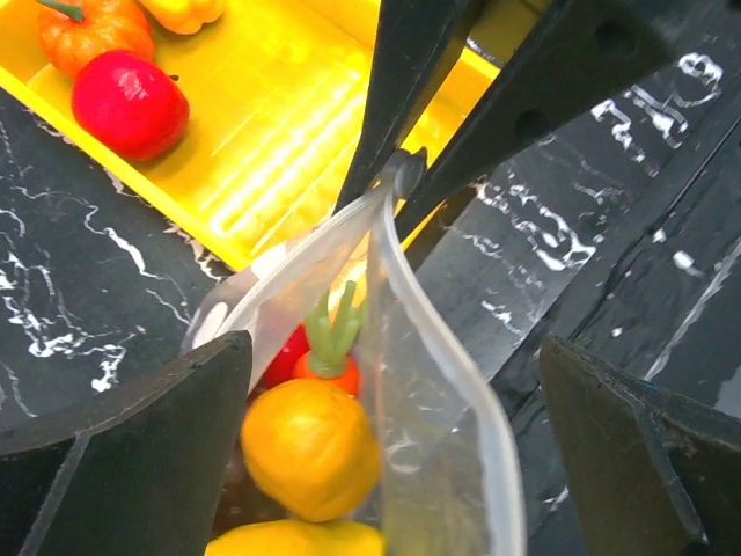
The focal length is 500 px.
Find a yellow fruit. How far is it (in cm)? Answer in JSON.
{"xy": [309, 440], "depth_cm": 21.9}
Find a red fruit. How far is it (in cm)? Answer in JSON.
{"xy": [129, 99], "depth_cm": 35.7}
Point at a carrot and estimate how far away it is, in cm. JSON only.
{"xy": [325, 364], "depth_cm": 25.5}
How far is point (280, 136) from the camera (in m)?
0.433
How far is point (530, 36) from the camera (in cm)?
10.4
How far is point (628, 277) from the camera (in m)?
0.425
